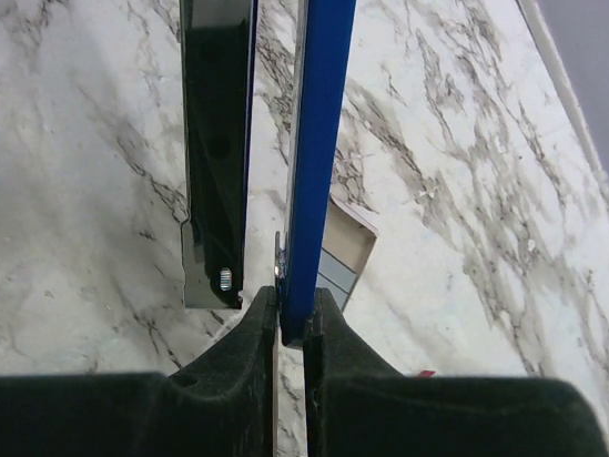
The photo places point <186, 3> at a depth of 4 inches.
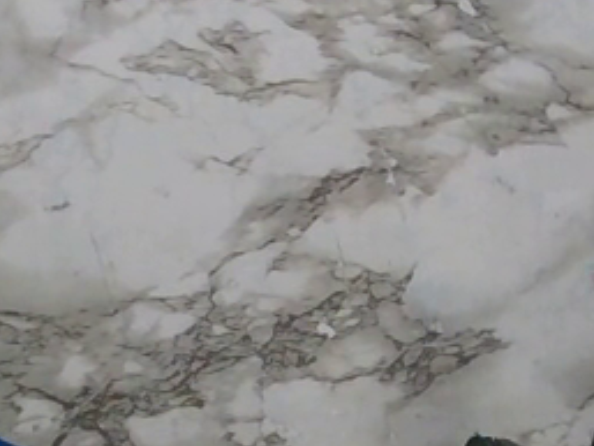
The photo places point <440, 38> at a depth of 19 inches.
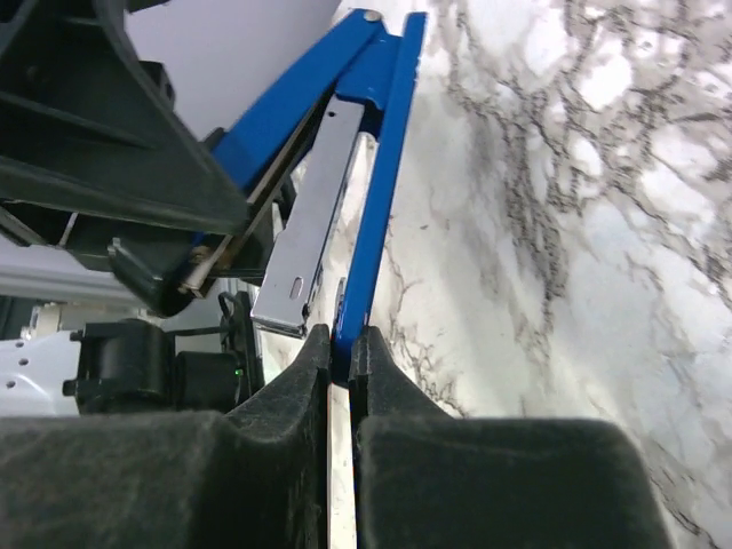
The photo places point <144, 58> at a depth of 18 inches.
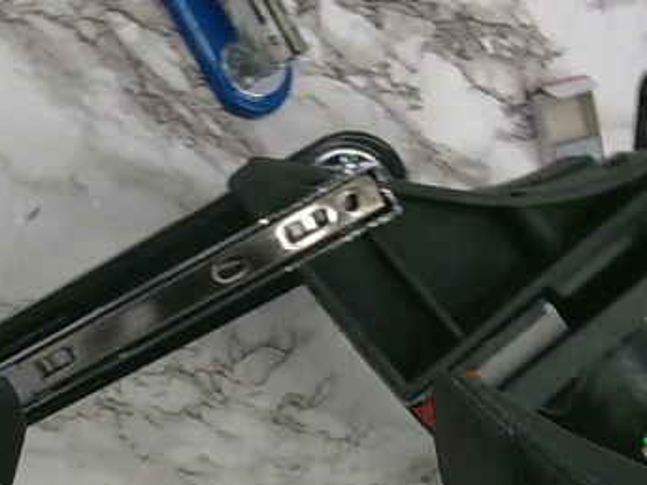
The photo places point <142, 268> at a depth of 8 inches.
